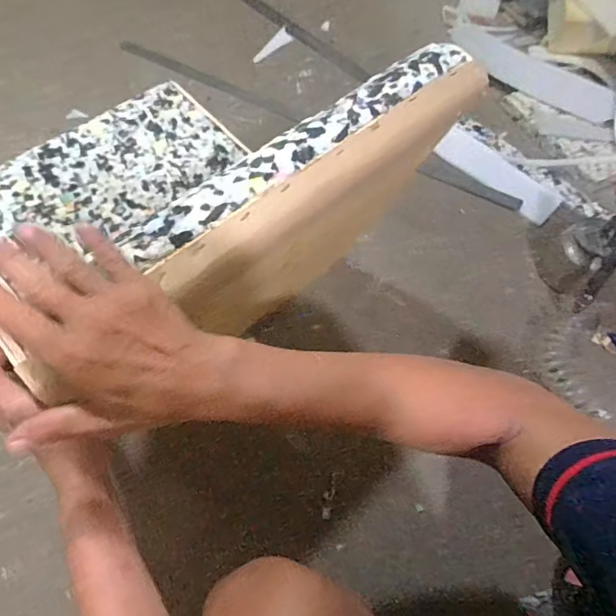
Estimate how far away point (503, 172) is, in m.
1.047
